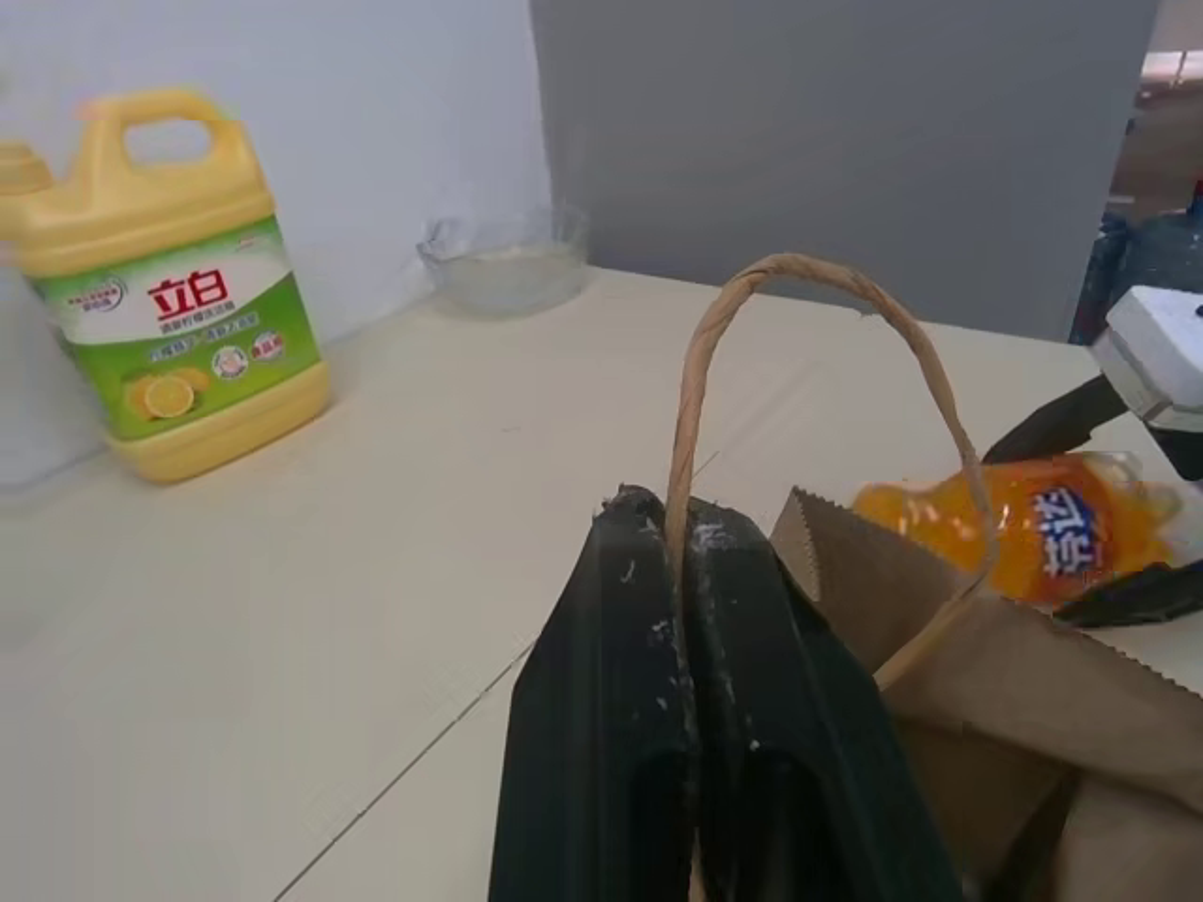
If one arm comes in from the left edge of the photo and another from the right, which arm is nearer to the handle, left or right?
Left.

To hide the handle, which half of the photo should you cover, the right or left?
Left.

